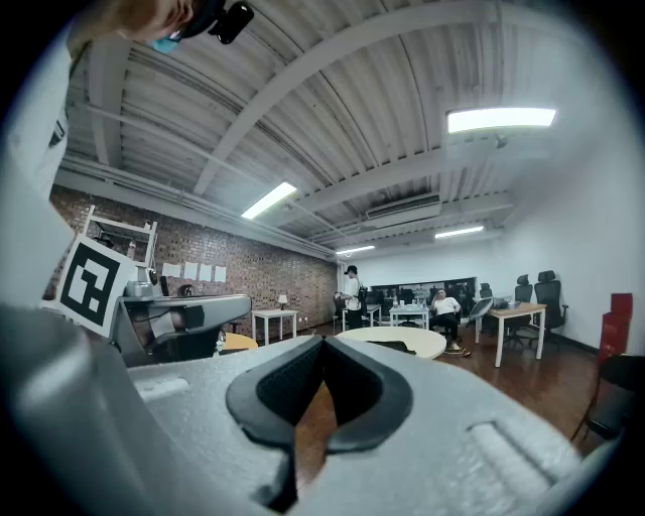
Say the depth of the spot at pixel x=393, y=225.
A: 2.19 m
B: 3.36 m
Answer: B
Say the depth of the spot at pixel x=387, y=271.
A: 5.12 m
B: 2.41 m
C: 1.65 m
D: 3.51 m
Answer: A
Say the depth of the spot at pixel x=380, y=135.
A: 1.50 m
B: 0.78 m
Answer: A
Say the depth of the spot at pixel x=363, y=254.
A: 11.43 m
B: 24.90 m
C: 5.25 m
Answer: C
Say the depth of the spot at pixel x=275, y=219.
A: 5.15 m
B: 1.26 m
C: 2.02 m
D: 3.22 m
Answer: D
